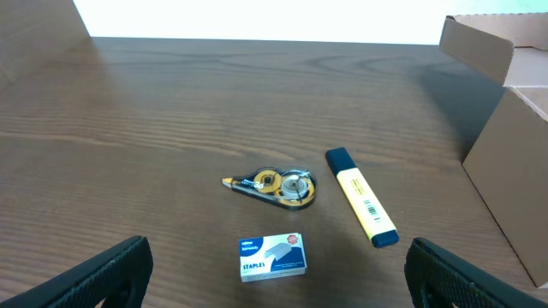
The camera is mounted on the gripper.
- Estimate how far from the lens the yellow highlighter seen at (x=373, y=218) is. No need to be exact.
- Roughly 25 centimetres
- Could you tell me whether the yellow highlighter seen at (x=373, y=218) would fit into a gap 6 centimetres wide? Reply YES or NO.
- YES
